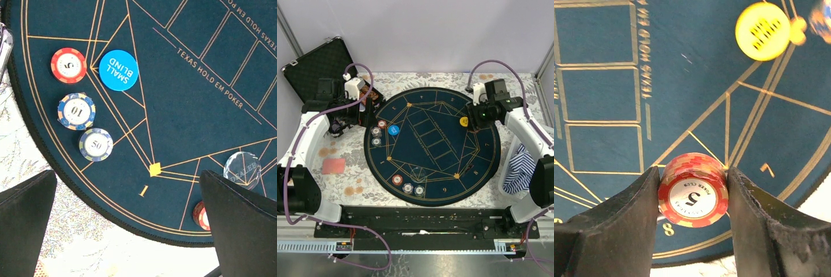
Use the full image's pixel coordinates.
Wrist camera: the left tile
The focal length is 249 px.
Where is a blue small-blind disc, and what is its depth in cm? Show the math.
Pixel: (118, 70)
Opposite edges: (116, 49), (121, 91)
Size in pixels = sqrt((121 - 116)^2 + (91 - 49)^2) = 42 px
Real size ≈ 5.1 cm
Depth = focal length * real size / size in pixels = 249 * 5.1 / 42 = 30.2 cm
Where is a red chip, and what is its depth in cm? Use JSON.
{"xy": [68, 65], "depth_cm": 28.2}
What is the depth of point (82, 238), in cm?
32.3
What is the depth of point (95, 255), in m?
0.33
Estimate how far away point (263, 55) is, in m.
0.38
